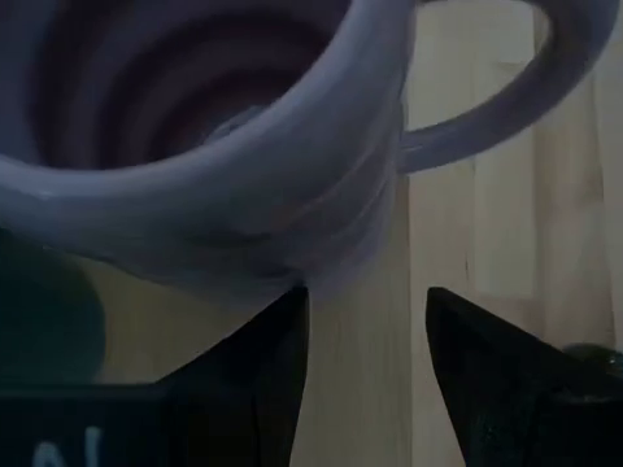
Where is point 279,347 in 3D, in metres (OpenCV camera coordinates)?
(-0.005, 0.020, 0.074)

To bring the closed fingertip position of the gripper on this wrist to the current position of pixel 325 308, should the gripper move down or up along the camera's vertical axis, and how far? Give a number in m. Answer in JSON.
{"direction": "down", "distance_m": 0.032}

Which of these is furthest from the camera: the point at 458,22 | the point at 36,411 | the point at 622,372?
the point at 458,22

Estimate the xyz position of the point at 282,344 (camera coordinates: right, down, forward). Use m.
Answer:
(-0.005, 0.020, 0.075)

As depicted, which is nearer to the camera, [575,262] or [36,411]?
[36,411]

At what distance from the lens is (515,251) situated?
0.949 feet

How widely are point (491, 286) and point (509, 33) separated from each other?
212mm

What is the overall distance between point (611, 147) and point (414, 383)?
0.230m

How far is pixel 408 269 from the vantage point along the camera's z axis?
0.967 feet

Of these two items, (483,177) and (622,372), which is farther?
(483,177)

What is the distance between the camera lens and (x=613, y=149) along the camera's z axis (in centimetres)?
30.0

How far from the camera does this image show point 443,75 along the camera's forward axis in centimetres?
33.3

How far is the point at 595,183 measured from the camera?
29.6 cm

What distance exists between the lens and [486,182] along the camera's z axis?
305 mm

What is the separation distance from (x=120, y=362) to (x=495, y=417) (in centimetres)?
28.4

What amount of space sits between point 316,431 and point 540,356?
236 mm

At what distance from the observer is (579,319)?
0.272 m

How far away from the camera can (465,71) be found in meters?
0.332

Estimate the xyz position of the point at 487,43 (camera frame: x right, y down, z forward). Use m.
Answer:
(0.145, -0.156, 0.337)

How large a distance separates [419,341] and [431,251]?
0.064m

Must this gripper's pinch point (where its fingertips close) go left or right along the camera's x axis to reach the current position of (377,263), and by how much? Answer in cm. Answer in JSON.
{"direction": "right", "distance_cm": 3.0}

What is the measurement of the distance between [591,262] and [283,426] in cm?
28.7

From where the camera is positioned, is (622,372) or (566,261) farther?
(566,261)

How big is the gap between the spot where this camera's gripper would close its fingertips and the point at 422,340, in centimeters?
18.9

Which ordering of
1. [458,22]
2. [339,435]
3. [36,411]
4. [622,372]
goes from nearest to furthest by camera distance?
[36,411] → [622,372] → [339,435] → [458,22]

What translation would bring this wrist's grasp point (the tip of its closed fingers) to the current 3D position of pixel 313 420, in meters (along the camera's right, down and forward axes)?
(-0.015, 0.104, 0.167)

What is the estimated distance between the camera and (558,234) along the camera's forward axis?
0.947ft
